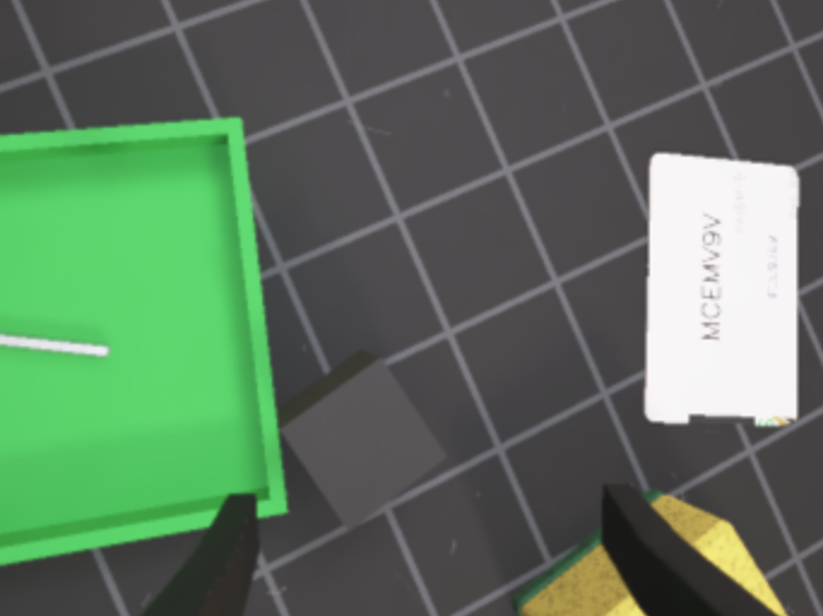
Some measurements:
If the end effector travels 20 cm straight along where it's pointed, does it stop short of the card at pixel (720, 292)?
no

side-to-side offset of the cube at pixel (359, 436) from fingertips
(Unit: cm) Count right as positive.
-1.4

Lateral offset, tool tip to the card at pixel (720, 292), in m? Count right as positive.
0.103

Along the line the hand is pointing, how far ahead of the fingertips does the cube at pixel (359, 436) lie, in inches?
1.5

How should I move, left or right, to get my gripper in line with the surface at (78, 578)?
left

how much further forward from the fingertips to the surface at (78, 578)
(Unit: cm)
4.5

